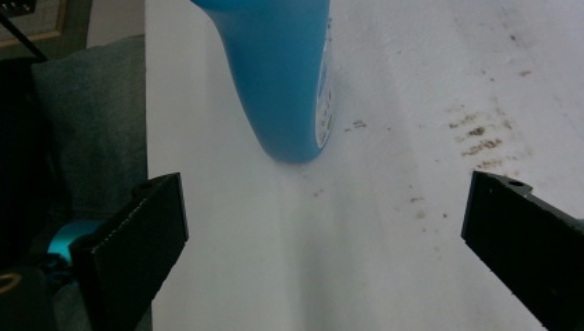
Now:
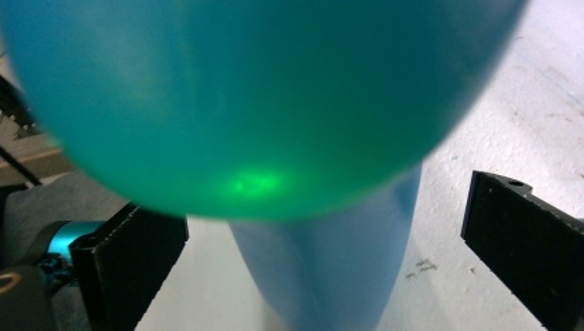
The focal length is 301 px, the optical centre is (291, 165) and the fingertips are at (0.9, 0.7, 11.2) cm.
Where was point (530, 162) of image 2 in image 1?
[453, 61]
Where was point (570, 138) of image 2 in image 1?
[487, 43]
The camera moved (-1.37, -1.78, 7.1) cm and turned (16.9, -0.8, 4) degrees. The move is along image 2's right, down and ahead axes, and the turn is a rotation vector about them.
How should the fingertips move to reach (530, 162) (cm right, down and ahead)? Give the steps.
In image 1: (453, 61)
Lens distortion: small
Without the rotation = (453, 61) rotated by (-16.9, 0.8, -4) degrees = (444, 143)
Parallax in x = 444 − 530 = -86 px
Pixels from centre = 444 − 291 = 153 px
Depth = (focal length × move right − pixels from centre × move ahead) ÷ parallax = (301 × (-1.37) − 153 × 7.1) ÷ (-86) = (-412.37 − 1086.3) ÷ (-86) = -1498.67 ÷ (-86) = 17.4 cm
Right of the camera ≈ 14.0 cm
Down from the camera ≈ -0.2 cm
From the fingertips = (right, down, depth) − fingertips = (14.0, -0.2, 17.4) − (0.9, 0.7, 11.2) = (13.1, -0.9, 6.2) cm
Between the fingers? no
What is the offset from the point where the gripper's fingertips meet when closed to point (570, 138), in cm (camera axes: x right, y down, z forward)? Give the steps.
In image 1: (487, 43)
Lens distortion: small
Without the rotation = (487, 43) rotated by (-16.9, 0.8, -4) degrees = (472, 125)
Parallax in x = 472 − 570 = -98 px
Pixels from centre = 472 − 291 = 181 px
Depth = (focal length × move right − pixels from centre × move ahead) ÷ parallax = (301 × (-1.37) − 181 × 7.1) ÷ (-98) = (-412.37 − 1285.1) ÷ (-98) = -1697.47 ÷ (-98) = 17.3 cm
Right of the camera ≈ 16.2 cm
Down from the camera ≈ -1.5 cm
From the fingertips = (right, down, depth) − fingertips = (16.2, -1.5, 17.3) − (0.9, 0.7, 11.2) = (15.3, -2.2, 6.1) cm
Between the fingers? no
